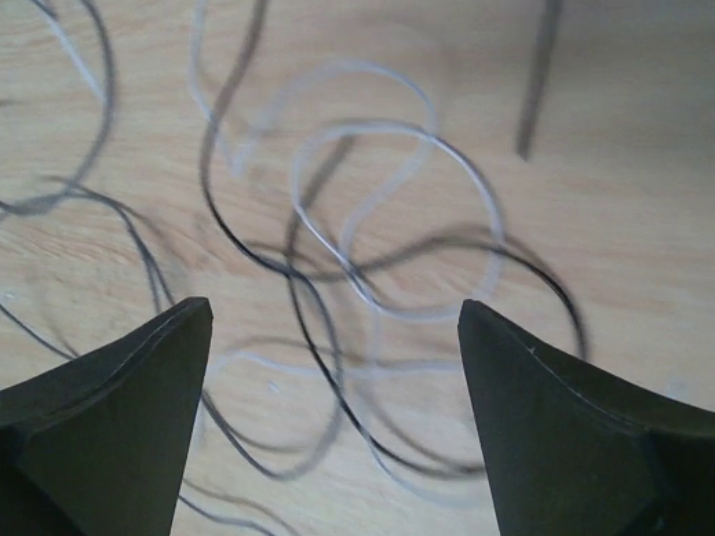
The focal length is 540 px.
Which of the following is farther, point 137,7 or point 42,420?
point 137,7

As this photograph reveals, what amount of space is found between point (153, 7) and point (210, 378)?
19.2 centimetres

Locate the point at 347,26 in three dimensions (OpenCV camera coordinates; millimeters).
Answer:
(-4, -101, 222)

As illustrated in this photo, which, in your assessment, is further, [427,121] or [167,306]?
[167,306]

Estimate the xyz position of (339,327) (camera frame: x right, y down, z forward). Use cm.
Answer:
(-0.8, 2.7, 24.9)

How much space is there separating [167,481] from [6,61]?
12.53 inches

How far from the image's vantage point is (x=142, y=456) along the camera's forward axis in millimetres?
99

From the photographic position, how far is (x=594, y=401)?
0.081 metres

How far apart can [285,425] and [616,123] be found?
19.9 cm

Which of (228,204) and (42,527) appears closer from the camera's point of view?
(42,527)

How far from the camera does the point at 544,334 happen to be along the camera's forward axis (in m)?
0.210

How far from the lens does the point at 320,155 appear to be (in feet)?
0.782

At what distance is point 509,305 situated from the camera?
8.42 inches

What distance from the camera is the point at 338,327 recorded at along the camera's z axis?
0.818 feet

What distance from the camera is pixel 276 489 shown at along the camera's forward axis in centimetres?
28.2

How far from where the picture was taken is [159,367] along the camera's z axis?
10.6 cm

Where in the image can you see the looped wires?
(430,244)

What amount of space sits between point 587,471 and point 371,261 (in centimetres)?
16.5
